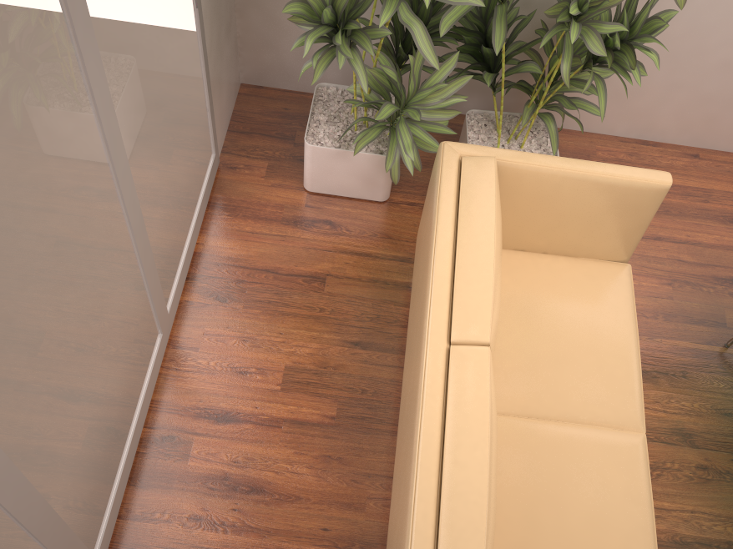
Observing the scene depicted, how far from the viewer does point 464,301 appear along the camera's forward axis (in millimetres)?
2337

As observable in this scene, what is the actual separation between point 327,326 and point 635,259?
1.53 metres

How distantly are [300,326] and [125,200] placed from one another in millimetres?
1074

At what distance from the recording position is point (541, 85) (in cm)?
333

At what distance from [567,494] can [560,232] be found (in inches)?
41.6

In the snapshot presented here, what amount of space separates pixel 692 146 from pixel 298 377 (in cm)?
253

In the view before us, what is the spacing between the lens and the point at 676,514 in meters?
2.83

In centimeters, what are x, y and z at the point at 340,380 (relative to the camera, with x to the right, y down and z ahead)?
(-11, 44, 306)

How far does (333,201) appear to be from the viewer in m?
3.64

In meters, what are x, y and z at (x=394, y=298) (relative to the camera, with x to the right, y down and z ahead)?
(0.13, 0.11, 3.33)

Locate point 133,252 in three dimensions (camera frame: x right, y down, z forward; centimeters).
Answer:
(-79, -7, 251)

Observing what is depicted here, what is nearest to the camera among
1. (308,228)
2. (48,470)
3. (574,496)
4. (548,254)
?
(48,470)

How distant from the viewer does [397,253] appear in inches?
137

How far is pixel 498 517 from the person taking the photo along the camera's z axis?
235 centimetres

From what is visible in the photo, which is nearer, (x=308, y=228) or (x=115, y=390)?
(x=115, y=390)

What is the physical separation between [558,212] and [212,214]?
1.60 m

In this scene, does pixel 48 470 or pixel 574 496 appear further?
pixel 574 496

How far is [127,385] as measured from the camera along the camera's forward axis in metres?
2.59

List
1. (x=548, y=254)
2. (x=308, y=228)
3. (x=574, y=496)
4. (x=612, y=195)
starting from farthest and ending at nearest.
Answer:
(x=308, y=228) > (x=548, y=254) > (x=612, y=195) > (x=574, y=496)

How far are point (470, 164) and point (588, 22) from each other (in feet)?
2.17

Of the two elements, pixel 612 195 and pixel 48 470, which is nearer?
pixel 48 470

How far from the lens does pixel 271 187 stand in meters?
3.66

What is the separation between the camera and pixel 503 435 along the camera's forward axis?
254 cm
